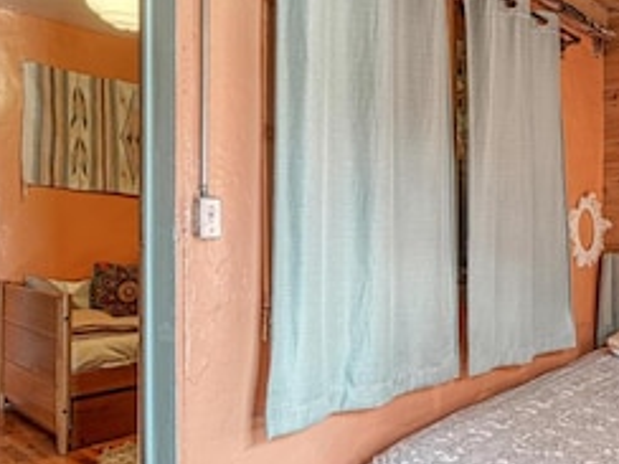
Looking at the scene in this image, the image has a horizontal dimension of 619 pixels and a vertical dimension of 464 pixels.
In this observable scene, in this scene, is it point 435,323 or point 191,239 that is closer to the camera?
point 191,239

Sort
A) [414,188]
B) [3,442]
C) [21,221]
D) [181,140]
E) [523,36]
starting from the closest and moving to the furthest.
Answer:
[181,140], [414,188], [523,36], [3,442], [21,221]

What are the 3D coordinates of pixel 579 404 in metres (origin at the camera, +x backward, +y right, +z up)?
(-2.17, 1.00, -0.63)

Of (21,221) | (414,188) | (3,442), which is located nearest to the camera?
(414,188)

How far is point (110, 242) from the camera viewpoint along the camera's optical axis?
181 inches

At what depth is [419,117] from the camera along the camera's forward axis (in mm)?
2039

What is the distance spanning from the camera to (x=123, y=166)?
455cm

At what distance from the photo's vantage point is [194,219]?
1654 millimetres

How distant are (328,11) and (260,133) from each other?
1.29 feet

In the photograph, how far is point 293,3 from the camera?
1.72 metres

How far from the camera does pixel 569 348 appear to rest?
2921mm

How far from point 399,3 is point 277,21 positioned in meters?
0.49

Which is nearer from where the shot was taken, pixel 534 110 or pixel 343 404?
pixel 343 404

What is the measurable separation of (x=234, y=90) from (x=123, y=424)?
2.34 meters

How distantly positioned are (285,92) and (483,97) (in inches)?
37.2

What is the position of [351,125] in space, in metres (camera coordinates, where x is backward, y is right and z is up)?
(-1.85, 0.14, 0.31)

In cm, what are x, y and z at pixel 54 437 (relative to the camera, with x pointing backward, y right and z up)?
(-348, -120, -101)

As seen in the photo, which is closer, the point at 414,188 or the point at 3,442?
the point at 414,188

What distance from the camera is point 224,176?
5.65ft

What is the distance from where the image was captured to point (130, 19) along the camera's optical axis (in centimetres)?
306

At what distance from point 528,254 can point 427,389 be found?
29.0 inches

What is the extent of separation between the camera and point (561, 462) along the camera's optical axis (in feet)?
5.47

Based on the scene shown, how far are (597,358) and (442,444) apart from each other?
4.57 ft
